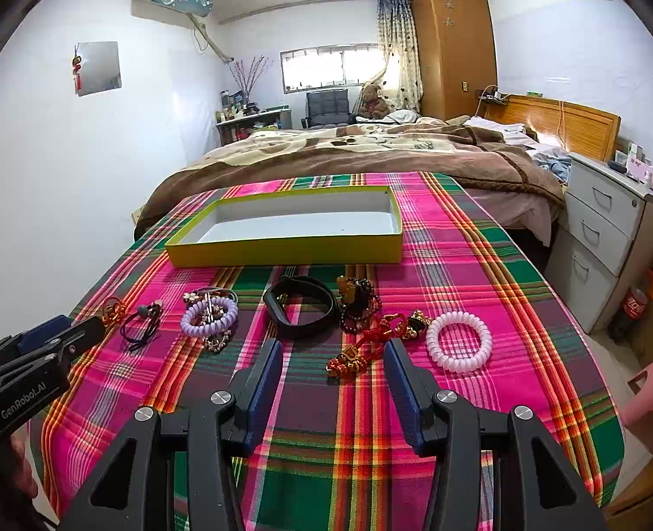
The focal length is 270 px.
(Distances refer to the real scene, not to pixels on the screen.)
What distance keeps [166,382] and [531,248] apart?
1.363 meters

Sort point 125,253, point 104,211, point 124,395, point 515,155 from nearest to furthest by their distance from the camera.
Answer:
point 124,395 → point 125,253 → point 515,155 → point 104,211

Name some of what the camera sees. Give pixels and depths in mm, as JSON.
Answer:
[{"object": "desk", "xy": [486, 265], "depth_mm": 246}]

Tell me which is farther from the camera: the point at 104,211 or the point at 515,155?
the point at 104,211

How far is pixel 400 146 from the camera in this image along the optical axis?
108.5cm

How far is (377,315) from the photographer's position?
210mm

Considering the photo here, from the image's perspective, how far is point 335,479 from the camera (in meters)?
0.107

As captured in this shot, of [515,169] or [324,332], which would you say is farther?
[515,169]

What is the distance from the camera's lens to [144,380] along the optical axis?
0.165 m

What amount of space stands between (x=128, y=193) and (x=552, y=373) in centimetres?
199.0

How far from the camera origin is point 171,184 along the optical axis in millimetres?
882

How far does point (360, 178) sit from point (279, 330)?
0.395 metres

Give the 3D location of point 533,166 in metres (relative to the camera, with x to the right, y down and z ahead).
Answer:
(0.839, -0.420, 0.801)

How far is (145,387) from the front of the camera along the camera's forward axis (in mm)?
160

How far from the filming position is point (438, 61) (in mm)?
1669

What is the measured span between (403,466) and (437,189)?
43.3 cm

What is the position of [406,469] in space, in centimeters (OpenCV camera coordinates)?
(4.2, 10.7, 10.7)

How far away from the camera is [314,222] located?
1.167 feet
